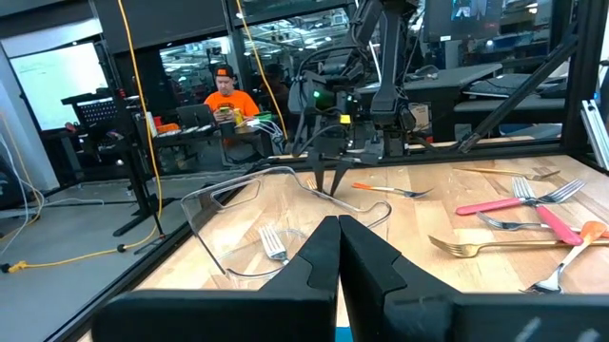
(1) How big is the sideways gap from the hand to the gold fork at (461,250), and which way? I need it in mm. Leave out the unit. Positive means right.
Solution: 184
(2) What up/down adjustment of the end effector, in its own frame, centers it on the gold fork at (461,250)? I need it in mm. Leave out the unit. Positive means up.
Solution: -167
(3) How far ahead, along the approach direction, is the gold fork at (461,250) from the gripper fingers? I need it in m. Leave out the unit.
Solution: 0.23
